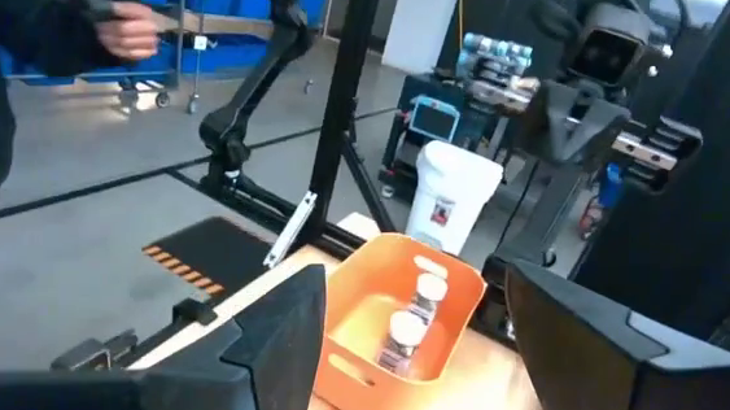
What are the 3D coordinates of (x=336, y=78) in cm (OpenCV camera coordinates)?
(-4.5, -20.2, 67.6)

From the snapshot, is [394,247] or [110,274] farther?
[110,274]

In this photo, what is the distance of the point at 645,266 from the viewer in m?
1.306

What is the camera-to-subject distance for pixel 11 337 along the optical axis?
1.424 meters

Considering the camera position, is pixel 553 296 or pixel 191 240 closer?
pixel 553 296

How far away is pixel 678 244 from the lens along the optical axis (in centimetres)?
123.8

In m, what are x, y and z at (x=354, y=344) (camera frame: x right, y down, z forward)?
(-0.015, 0.202, 0.608)

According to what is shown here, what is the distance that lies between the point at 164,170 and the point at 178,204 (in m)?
0.398

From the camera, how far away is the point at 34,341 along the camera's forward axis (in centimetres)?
142.9

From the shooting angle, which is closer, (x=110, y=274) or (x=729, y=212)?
(x=729, y=212)

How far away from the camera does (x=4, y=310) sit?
4.951 feet

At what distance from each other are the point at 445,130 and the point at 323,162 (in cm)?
213.5

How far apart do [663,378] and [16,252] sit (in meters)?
2.288

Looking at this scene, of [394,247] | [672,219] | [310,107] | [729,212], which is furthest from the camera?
[310,107]

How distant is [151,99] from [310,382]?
4135mm

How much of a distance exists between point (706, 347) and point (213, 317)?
0.604 meters

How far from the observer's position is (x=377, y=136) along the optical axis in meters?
4.057

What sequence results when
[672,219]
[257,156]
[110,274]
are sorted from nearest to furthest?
1. [672,219]
2. [110,274]
3. [257,156]

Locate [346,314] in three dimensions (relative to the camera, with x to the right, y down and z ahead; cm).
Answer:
(-2.8, 16.9, 65.0)

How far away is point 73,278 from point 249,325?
6.678 feet

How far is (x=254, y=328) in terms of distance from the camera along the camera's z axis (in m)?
0.070

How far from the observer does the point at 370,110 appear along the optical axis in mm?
4602

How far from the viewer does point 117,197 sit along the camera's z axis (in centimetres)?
228.0
